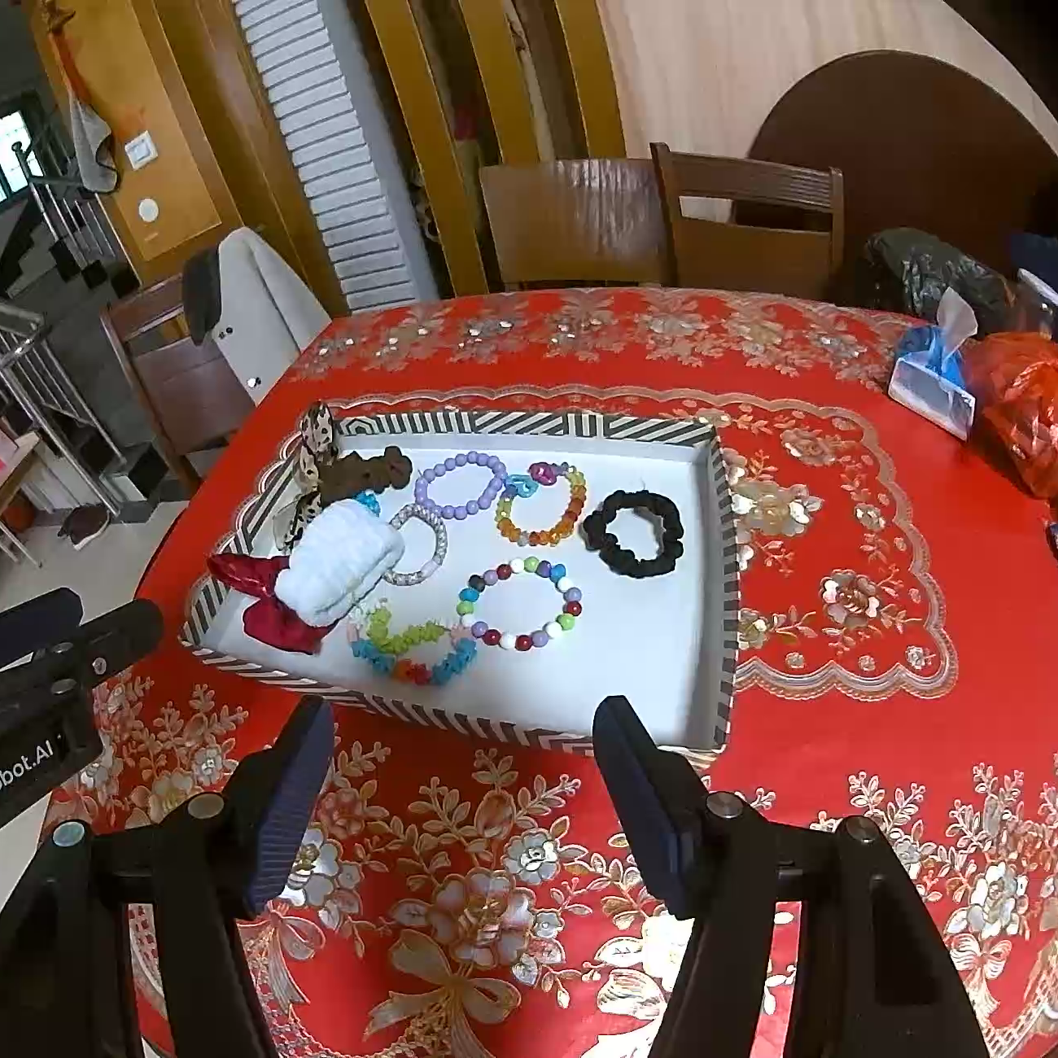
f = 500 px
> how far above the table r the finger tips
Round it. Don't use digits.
thirteen centimetres
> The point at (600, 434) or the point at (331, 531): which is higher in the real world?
the point at (331, 531)
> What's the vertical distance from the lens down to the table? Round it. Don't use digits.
twenty-five centimetres
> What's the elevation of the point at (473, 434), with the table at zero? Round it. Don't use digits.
two centimetres
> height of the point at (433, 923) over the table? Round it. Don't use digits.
zero centimetres
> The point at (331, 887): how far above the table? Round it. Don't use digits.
zero centimetres
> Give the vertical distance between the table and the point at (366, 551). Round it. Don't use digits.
three centimetres
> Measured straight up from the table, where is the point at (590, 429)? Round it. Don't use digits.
three centimetres
